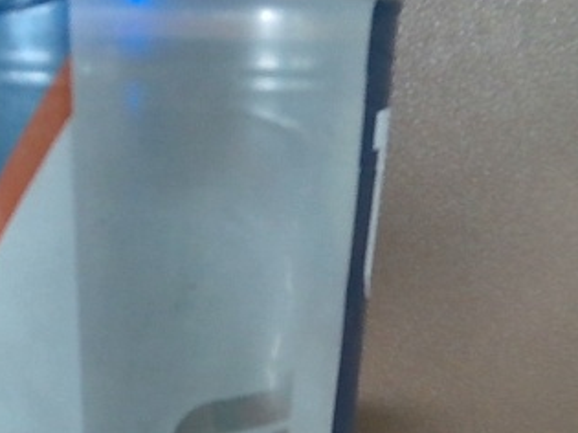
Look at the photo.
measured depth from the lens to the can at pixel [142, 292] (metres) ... 0.092
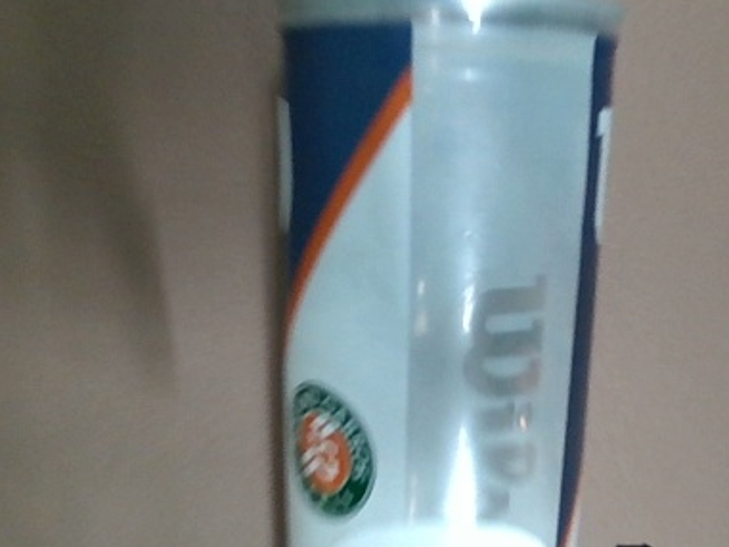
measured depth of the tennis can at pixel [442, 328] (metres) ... 0.142
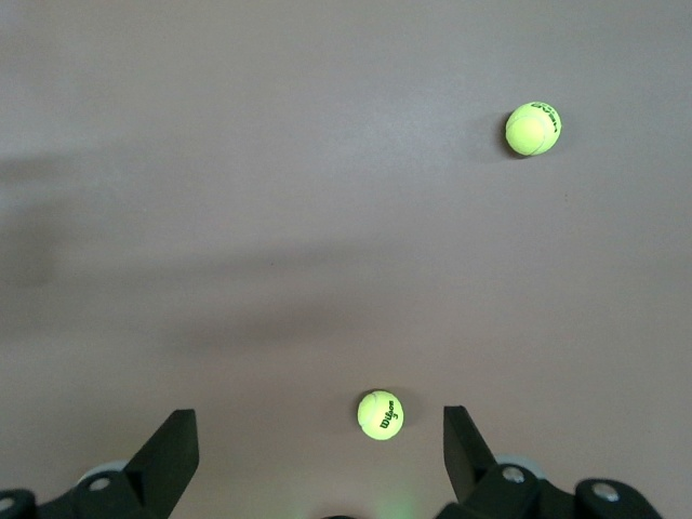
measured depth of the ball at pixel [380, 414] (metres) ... 0.600
